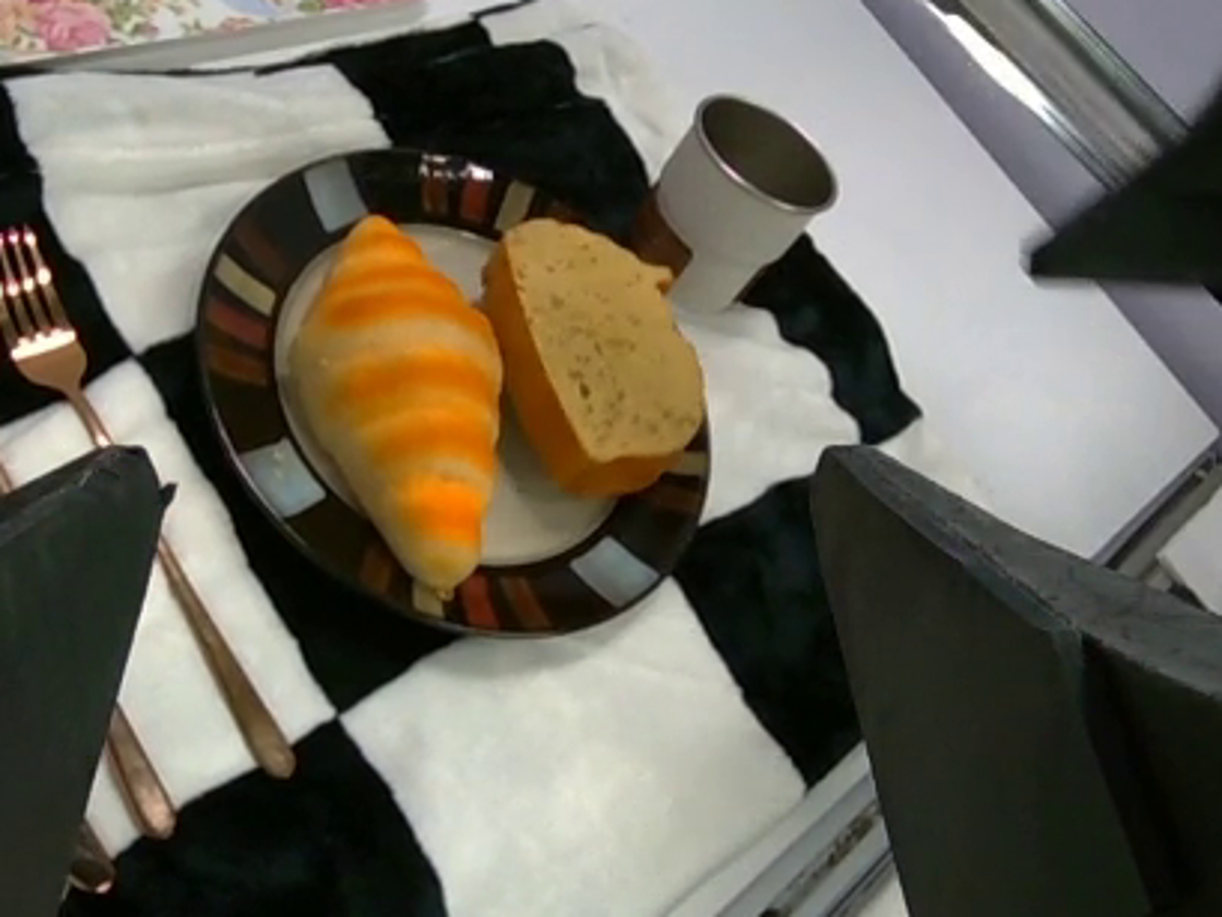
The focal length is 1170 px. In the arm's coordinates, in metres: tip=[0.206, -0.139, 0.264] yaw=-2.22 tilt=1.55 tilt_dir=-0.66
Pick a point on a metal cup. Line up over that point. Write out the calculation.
Metal cup: at (742, 192)
Where the gripper would land: (108, 890)
Offset right in the picture ≈ 0.205 m
Offset up in the picture ≈ 0.295 m
Picture right, in the arm's axes = (cos(yaw), sin(yaw)) = (cos(-2.22), sin(-2.22)) = (-0.605, -0.797)
Picture up, in the arm's axes = (-sin(yaw), cos(yaw)) = (0.797, -0.605)
Move = offset right × picture right + offset up × picture up = 0.205 × (-0.605, -0.797) + 0.295 × (0.797, -0.605) = (0.111, -0.342) m
Goal = tip + move = (0.206, -0.139) + (0.111, -0.342) = (0.317, -0.481) m
Length of the move = √(0.111² + (-0.342)²) = 0.360 m
Lined up before the move (within 0.02 m)? 0.360 ≥ 0.02, so no
